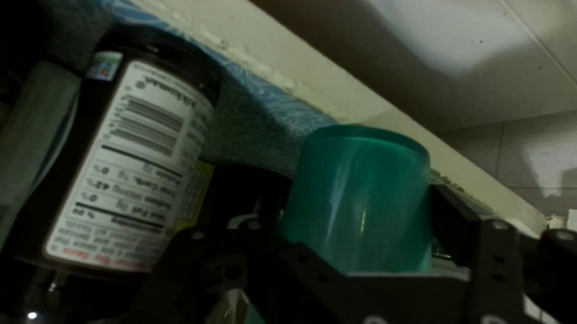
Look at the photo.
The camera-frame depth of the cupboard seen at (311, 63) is 0.133 meters.
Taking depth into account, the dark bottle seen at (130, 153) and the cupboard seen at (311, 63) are 0.076 meters apart.
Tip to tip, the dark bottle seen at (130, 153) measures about 0.077 meters.
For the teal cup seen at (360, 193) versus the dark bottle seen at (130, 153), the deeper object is the teal cup.
